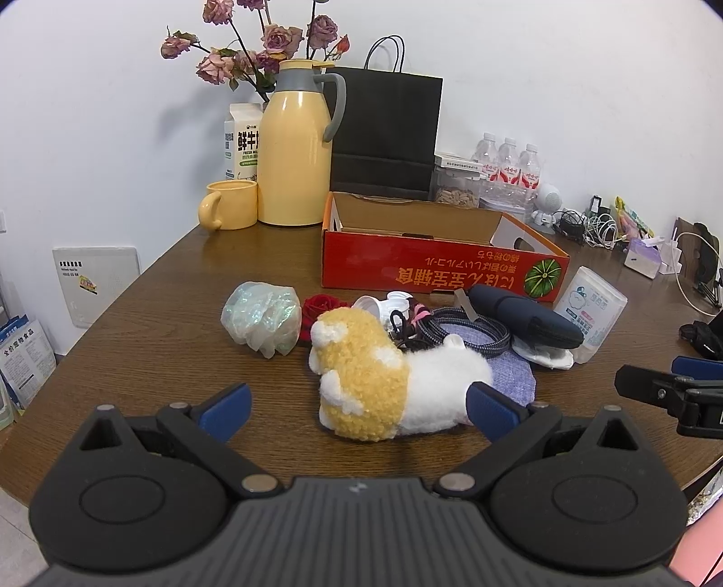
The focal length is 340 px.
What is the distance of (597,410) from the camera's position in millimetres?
242

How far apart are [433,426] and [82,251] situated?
120.3 cm

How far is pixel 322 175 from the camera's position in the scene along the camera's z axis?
58.5 centimetres

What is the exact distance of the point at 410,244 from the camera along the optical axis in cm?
37.1

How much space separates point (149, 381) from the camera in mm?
233

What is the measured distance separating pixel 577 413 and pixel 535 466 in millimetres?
245

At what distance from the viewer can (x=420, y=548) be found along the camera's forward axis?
4.2 centimetres

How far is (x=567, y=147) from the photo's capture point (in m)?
0.758

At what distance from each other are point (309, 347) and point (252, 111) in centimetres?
55.0

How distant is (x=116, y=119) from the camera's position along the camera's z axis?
0.674 meters

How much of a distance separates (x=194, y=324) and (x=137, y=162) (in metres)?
0.760

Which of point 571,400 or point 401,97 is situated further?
point 401,97

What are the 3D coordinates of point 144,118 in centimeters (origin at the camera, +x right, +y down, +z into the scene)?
(-59.0, -50.4, 68.9)

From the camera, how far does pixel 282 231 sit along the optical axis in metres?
0.577

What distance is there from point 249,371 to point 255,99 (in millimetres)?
729

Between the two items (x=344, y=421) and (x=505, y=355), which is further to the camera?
(x=505, y=355)

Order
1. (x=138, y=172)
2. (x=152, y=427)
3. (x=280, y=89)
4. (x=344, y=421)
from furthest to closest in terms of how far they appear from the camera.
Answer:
(x=138, y=172)
(x=280, y=89)
(x=344, y=421)
(x=152, y=427)

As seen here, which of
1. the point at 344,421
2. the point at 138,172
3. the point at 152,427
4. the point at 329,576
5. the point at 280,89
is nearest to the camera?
the point at 329,576

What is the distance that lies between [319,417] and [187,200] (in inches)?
32.70

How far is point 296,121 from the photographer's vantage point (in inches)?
20.19

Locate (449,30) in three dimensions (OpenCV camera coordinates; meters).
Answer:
(0.227, -0.678, 0.619)

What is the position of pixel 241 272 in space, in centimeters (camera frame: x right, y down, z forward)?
(-15.4, -3.9, 42.4)

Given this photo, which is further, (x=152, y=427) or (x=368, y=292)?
(x=368, y=292)
